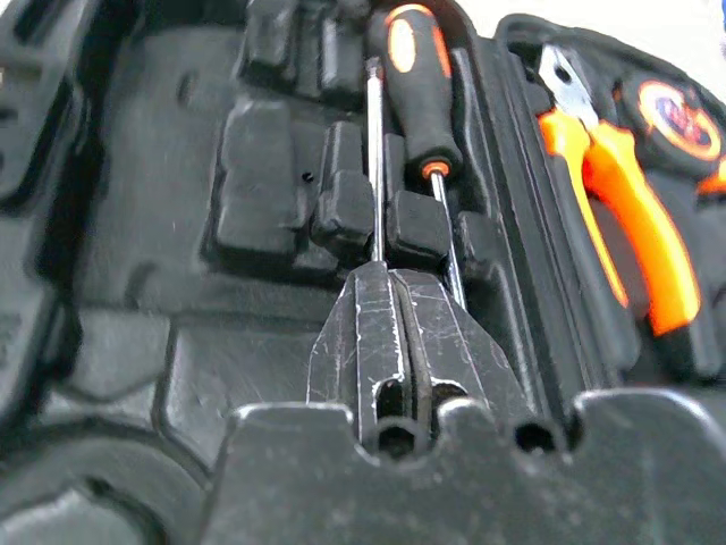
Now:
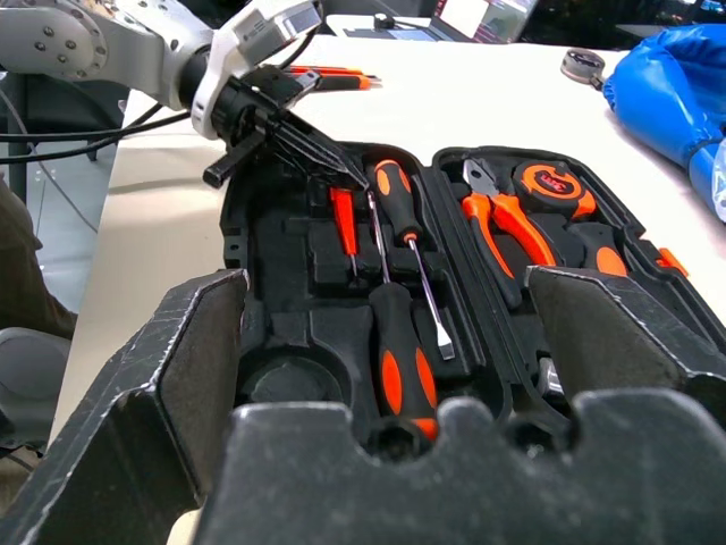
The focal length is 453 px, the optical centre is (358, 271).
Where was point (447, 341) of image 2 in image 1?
hidden
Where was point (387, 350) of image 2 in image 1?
hidden
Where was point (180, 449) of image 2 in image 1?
on the gripper
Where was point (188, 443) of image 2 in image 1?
on the gripper
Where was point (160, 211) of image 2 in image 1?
out of view
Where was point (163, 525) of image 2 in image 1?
on the gripper
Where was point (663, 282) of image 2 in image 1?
out of view
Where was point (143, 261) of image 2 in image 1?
out of view
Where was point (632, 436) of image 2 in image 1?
on the gripper
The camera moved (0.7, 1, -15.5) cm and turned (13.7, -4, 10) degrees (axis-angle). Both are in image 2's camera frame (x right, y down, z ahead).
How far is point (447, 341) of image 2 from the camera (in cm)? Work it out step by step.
Match in image 1: hidden, so can't triangulate
Depth ≈ 22.6 cm
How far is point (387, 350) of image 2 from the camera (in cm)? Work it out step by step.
Match in image 1: hidden, so can't triangulate
Depth ≈ 21.2 cm
